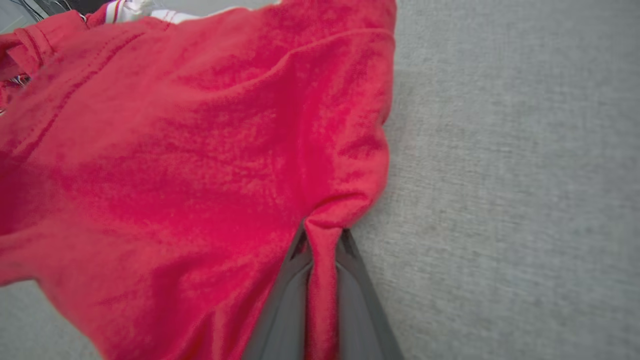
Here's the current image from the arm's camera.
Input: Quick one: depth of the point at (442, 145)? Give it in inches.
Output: 4.4 inches
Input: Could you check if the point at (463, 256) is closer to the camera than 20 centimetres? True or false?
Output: True
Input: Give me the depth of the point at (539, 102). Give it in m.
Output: 0.112 metres
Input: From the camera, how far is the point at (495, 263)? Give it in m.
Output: 0.084 metres
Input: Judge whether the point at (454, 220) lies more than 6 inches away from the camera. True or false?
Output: False
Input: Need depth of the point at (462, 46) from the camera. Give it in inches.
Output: 5.7 inches
